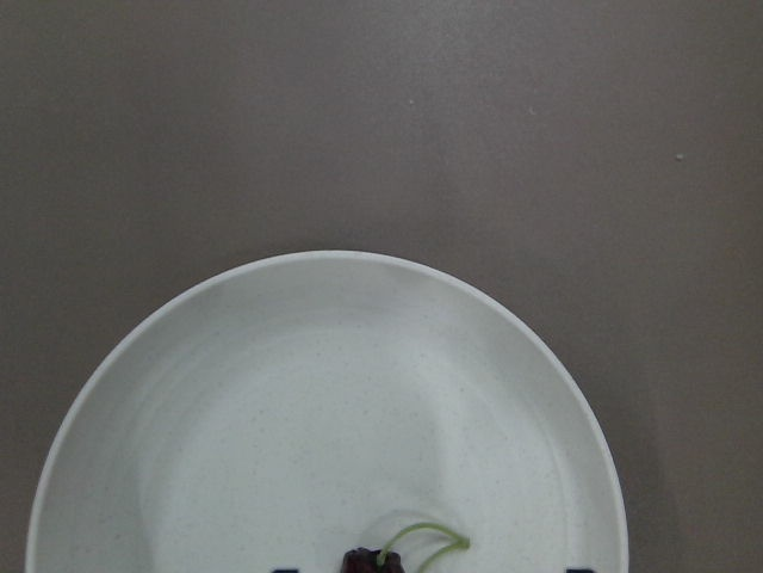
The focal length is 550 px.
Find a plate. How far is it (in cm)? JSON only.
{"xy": [239, 394], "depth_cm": 20.8}
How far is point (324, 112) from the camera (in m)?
0.234
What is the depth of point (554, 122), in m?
0.239
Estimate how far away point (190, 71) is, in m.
0.234
